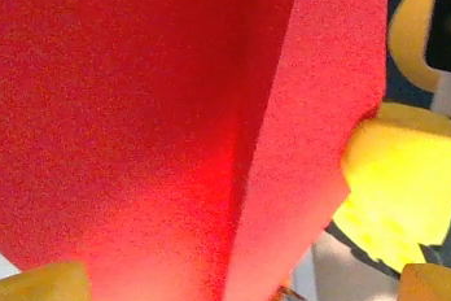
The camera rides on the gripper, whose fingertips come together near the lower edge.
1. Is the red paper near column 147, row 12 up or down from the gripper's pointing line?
up
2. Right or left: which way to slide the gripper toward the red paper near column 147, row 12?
left
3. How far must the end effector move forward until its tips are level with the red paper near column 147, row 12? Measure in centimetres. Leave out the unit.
6.6
